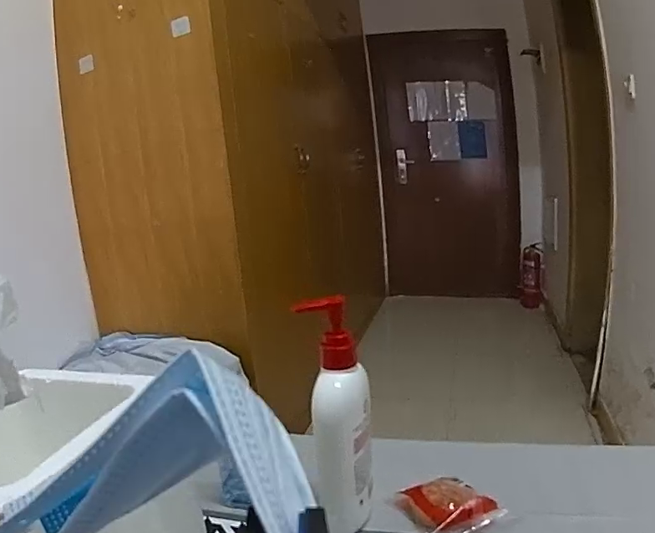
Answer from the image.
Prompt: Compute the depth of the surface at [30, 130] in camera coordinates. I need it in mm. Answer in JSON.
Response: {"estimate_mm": 1405}

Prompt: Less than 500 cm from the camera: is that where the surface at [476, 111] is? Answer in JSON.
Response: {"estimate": true}

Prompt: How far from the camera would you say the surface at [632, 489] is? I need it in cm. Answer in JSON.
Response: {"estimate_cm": 40.4}

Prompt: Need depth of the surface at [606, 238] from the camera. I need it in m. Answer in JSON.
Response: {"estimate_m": 2.471}

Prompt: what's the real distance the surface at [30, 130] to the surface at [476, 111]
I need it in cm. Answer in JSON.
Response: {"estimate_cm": 305.4}

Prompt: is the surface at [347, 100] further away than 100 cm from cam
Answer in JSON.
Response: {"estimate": true}

